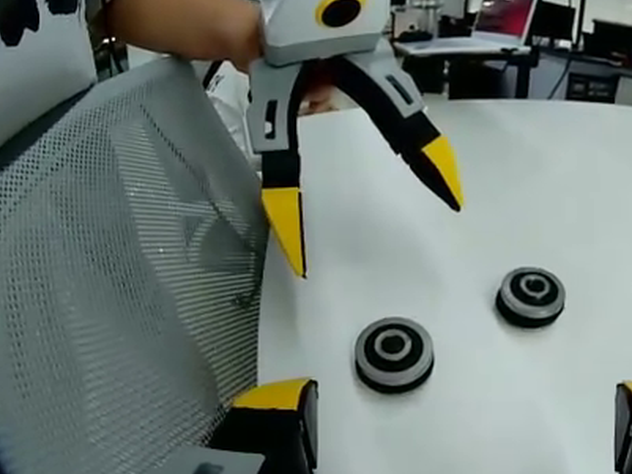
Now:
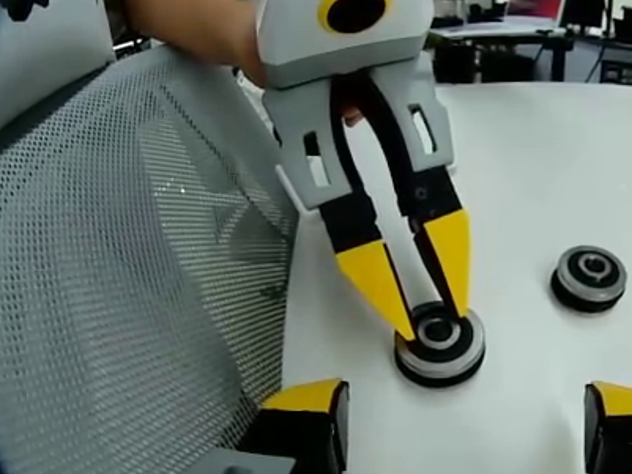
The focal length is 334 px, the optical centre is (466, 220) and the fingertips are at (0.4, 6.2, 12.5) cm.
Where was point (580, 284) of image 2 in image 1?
[521, 303]
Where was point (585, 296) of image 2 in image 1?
[526, 314]
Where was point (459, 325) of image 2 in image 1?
[411, 339]
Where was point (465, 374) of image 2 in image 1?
[416, 382]
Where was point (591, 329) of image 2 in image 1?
[533, 343]
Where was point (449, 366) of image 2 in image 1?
[402, 375]
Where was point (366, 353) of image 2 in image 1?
[330, 360]
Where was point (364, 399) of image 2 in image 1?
[329, 402]
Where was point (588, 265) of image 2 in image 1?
[529, 285]
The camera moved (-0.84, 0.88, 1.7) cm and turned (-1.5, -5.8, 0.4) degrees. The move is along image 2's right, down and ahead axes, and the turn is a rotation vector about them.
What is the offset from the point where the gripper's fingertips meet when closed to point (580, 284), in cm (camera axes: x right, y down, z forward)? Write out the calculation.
Same point in image 1: (521, 303)
Lens distortion: too large to triangulate
Depth by eye ≈ 17.0 cm
Right of the camera ≈ 6.2 cm
Down from the camera ≈ 3.4 cm
Offset = (right, down, depth) - fingertips = (6.2, 3.4, 17.0) - (0.4, 6.2, 12.5) = (5.8, -2.8, 4.5) cm
If I closed now, would that point be between the fingertips? no
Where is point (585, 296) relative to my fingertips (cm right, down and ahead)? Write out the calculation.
Same point in image 1: (526, 314)
Lens distortion: too large to triangulate
Depth by eye ≈ 16.6 cm
Right of the camera ≈ 6.3 cm
Down from the camera ≈ 4.0 cm
Offset = (right, down, depth) - fingertips = (6.3, 4.0, 16.6) - (0.4, 6.2, 12.5) = (5.9, -2.2, 4.1) cm
If I closed now, would that point be between the fingertips? no
